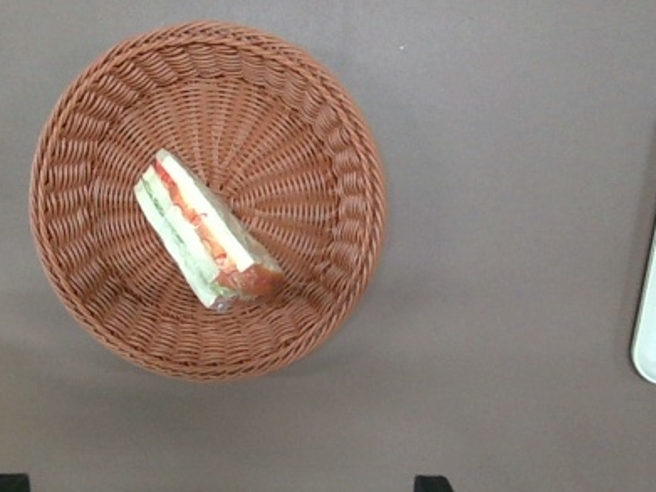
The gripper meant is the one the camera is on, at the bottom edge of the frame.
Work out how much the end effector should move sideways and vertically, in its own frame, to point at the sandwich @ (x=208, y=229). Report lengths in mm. Left by 37 millimeters and up by 33 millimeters
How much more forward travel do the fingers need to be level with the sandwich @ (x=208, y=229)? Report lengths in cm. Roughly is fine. 34 centimeters
